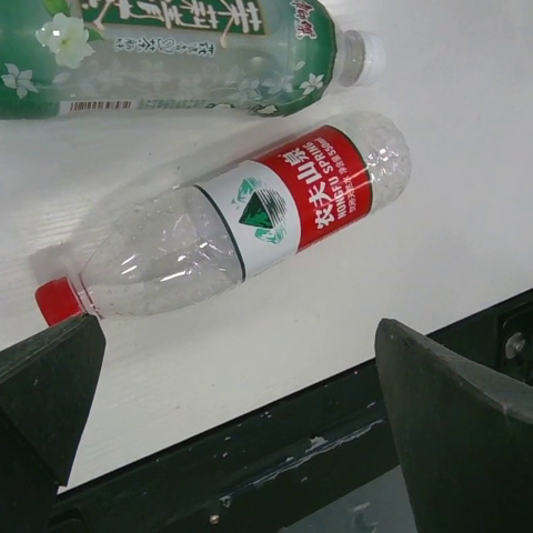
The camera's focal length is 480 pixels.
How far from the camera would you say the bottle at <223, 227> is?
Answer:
25.0 centimeters
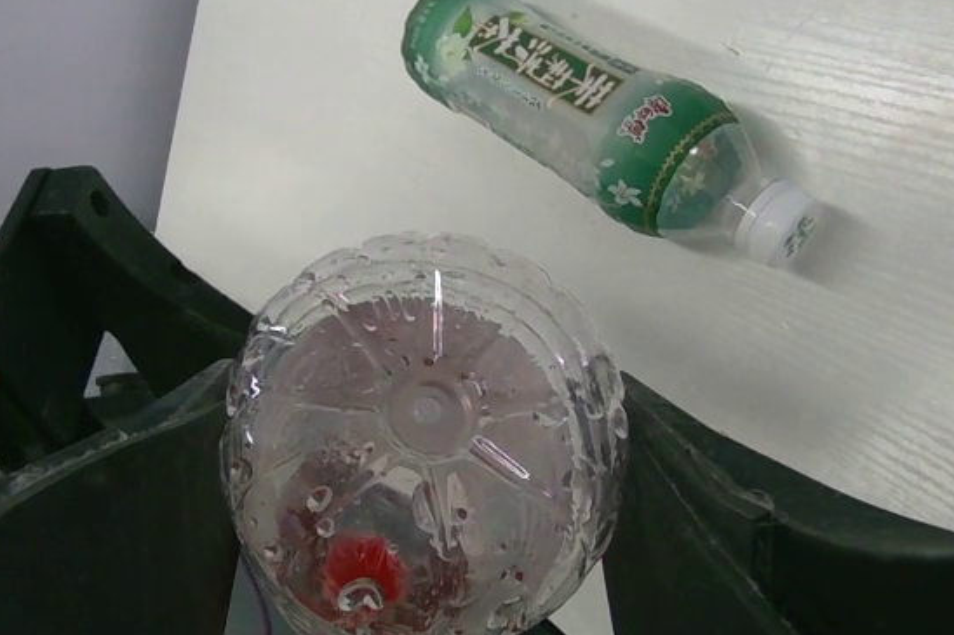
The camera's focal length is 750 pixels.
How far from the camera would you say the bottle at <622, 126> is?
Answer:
29.6 centimeters
